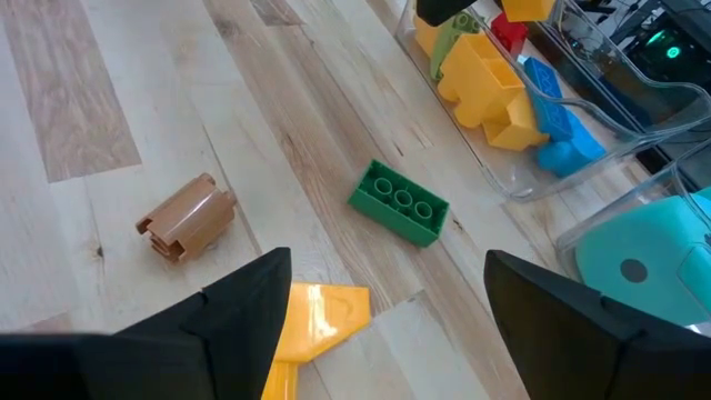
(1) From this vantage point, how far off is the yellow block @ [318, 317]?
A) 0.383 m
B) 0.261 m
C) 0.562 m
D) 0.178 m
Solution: D
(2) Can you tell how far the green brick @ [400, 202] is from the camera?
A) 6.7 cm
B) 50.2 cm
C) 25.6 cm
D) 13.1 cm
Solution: C
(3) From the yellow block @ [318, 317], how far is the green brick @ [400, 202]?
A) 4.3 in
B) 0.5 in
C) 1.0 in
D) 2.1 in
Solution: A
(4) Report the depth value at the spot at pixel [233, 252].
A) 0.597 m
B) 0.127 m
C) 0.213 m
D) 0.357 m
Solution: C
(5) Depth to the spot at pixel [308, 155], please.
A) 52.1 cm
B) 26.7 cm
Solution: B
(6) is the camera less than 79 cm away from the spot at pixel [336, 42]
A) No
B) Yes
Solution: B
